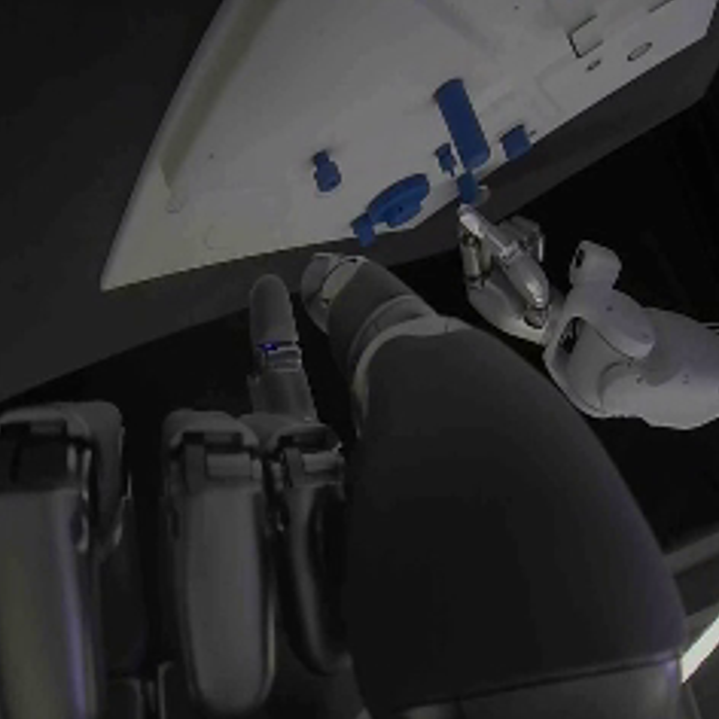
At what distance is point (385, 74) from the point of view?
0.536 feet

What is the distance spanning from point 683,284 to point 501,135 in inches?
46.73

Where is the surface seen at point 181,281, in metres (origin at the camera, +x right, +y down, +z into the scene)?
(-0.146, -0.052, 0.315)

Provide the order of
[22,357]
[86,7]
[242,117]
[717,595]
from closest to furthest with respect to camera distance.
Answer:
[86,7] → [242,117] → [22,357] → [717,595]

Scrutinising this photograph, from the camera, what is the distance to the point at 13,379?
27.4cm

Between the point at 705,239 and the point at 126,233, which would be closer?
the point at 126,233

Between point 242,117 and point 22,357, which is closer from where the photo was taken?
point 242,117

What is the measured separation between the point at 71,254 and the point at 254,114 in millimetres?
132

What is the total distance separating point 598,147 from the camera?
0.572 m

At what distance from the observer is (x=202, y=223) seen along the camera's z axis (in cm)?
23.6

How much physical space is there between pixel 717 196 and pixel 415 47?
4.763ft

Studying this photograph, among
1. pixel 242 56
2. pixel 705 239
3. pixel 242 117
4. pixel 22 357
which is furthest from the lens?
pixel 705 239

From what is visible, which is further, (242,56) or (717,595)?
(717,595)

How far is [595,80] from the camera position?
0.281 metres

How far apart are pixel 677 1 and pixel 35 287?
441 mm

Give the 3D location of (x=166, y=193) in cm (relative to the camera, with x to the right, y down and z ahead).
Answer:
(-9.8, -6.8, 18.8)

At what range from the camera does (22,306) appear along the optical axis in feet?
0.659

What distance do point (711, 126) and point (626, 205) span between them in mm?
387

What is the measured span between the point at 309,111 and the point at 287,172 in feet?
0.139

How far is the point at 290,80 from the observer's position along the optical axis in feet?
0.459

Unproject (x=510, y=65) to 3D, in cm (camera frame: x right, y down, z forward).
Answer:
(9.4, -15.0, 22.3)

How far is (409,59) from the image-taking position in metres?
0.160

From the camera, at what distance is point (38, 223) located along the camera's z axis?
0.156 metres
